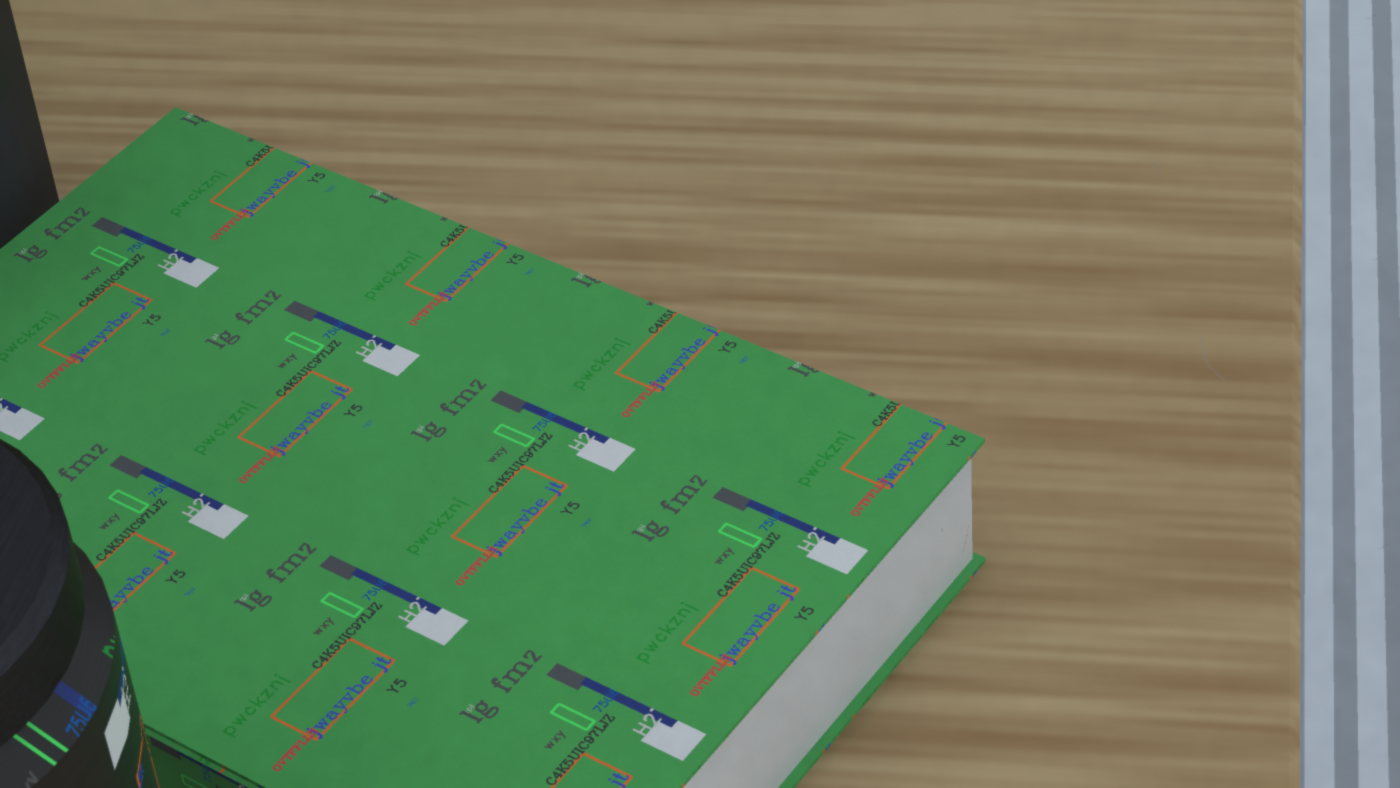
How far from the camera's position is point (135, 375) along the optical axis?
24.84 inches

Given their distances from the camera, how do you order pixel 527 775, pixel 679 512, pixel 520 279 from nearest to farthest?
1. pixel 527 775
2. pixel 679 512
3. pixel 520 279

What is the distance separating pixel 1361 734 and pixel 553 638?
0.99 metres

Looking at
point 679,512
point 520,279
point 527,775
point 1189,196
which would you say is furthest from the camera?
point 1189,196

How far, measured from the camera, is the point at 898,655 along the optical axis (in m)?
0.61

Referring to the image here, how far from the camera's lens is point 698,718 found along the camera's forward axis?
55.8 cm

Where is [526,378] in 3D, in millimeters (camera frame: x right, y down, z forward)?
(-32, -3, 623)

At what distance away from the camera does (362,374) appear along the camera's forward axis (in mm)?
627

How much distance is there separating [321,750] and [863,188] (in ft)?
0.68

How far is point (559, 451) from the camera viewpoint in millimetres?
608

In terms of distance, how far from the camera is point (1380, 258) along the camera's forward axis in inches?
68.66

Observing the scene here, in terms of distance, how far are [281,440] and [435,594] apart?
5.2 cm

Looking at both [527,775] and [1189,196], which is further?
[1189,196]

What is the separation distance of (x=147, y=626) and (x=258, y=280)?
0.09 metres

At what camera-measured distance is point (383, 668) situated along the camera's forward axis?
571 mm

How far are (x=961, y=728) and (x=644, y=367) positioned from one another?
0.297 feet

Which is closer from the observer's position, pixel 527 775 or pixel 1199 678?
pixel 527 775

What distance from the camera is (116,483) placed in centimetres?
60.9

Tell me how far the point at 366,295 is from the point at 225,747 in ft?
0.38

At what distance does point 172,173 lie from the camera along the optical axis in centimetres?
67.6

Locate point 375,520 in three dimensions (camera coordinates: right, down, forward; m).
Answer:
(-0.058, 0.023, 0.598)

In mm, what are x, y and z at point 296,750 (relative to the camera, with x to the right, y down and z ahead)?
(-68, 60, 559)
